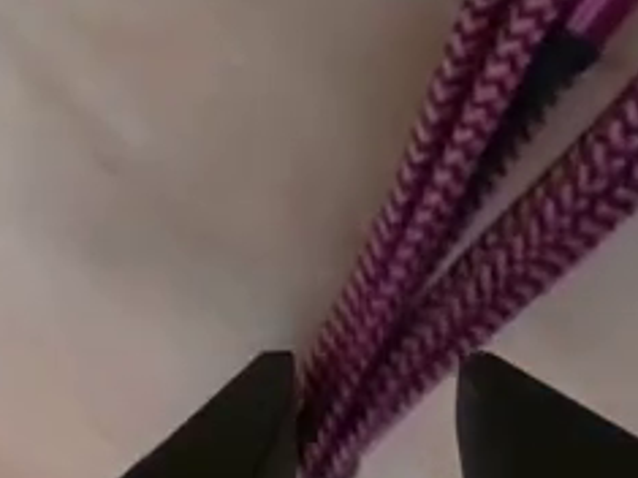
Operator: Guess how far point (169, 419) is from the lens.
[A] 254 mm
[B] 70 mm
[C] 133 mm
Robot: C
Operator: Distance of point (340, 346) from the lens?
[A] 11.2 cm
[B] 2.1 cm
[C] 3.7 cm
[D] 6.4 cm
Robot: A
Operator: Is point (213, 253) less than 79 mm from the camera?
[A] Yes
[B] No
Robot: B
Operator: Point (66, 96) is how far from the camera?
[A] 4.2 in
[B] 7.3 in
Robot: A
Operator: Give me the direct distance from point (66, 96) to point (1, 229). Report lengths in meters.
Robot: 0.023 m
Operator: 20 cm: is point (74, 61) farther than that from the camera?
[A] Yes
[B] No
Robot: B
